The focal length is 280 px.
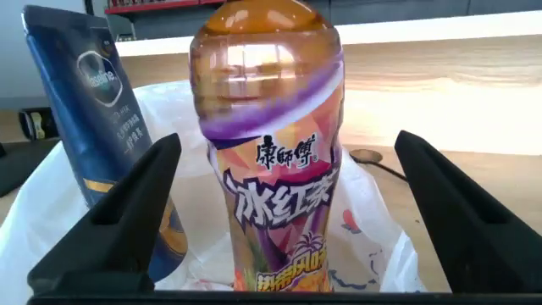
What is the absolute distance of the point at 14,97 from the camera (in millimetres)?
393

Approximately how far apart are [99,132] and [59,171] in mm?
75

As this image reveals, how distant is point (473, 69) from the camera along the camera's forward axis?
0.325 metres

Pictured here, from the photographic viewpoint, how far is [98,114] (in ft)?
0.500

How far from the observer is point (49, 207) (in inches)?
7.27

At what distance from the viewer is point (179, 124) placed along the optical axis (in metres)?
0.241

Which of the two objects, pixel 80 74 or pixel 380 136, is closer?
pixel 80 74

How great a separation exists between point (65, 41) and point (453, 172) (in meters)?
0.181

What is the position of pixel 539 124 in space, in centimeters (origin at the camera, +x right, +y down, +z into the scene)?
(32.8, -3.5, 33.2)

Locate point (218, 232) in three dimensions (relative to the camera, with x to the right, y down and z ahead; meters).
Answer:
(-0.050, 0.081, 0.281)

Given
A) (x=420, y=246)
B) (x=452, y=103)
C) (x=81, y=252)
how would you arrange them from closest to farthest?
(x=81, y=252) < (x=420, y=246) < (x=452, y=103)

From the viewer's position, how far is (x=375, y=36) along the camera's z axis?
0.600 feet

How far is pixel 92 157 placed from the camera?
150mm

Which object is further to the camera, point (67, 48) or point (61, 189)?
point (61, 189)

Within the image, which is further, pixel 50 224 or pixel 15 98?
pixel 15 98

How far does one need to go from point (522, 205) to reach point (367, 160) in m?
0.179

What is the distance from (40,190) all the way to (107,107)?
3.18 inches

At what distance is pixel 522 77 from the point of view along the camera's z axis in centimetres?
31.7

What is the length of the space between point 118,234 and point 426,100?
385 millimetres

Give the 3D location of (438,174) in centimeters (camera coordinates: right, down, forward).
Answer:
(5.8, 0.8, 9.4)

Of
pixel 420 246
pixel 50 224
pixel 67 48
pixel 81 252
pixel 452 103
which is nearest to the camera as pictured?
pixel 81 252

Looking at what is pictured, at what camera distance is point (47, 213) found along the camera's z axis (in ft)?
0.599
